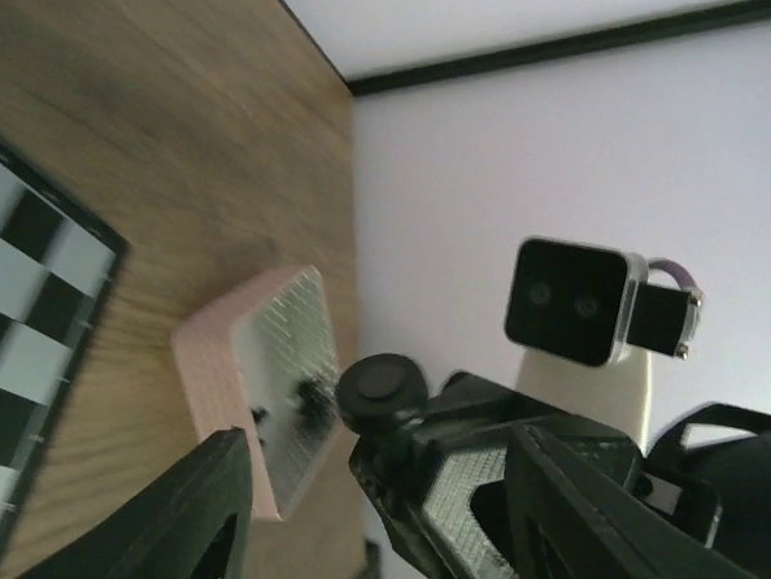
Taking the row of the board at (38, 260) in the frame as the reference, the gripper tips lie below it.
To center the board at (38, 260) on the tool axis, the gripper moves 0.18 m to the left and 0.03 m down.
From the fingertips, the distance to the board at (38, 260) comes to 0.25 m.
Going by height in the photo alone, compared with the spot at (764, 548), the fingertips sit higher.
